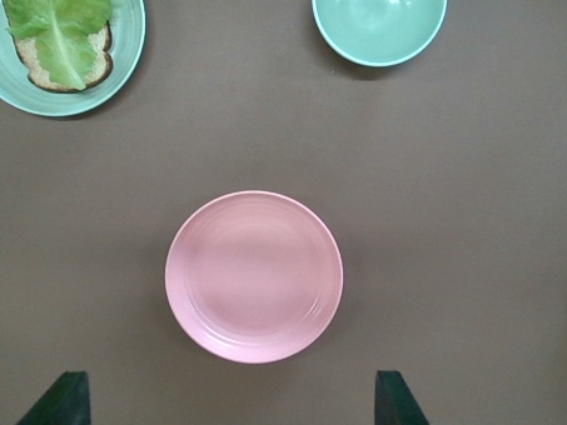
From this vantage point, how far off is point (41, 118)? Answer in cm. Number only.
52.6
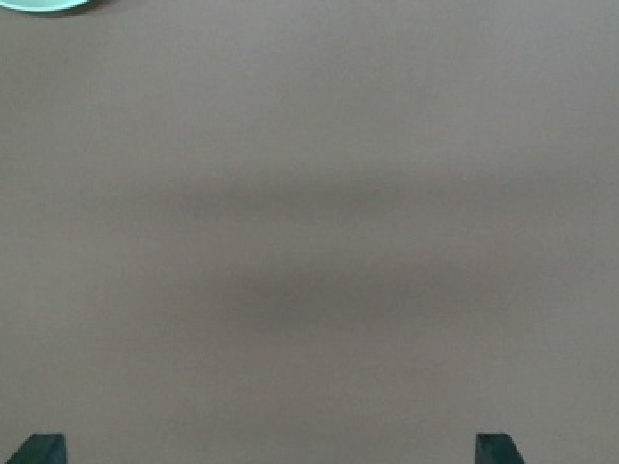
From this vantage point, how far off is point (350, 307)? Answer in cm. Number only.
59.1
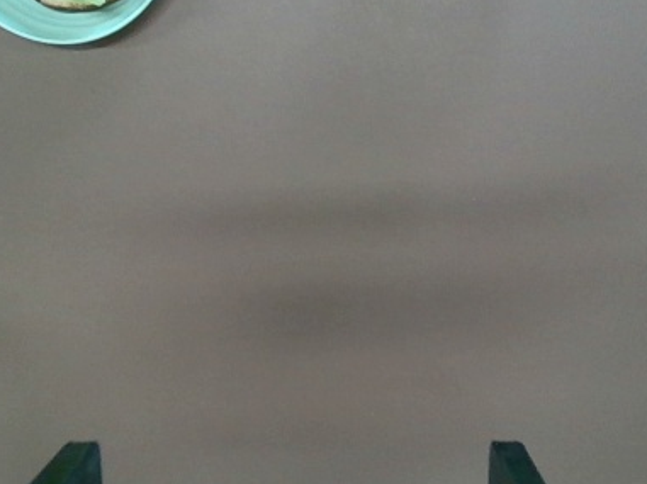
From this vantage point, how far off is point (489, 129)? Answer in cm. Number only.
53.5
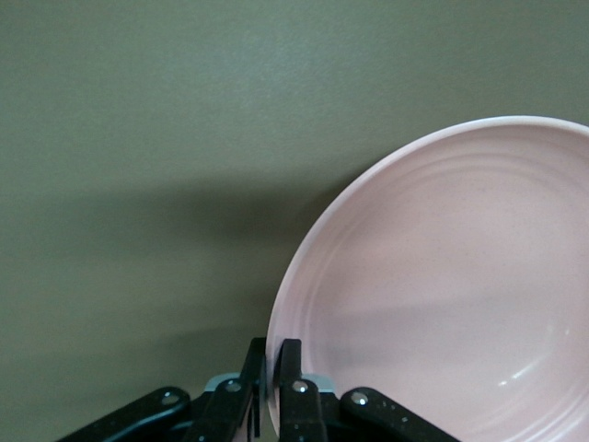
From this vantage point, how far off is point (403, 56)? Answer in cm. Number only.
14.4
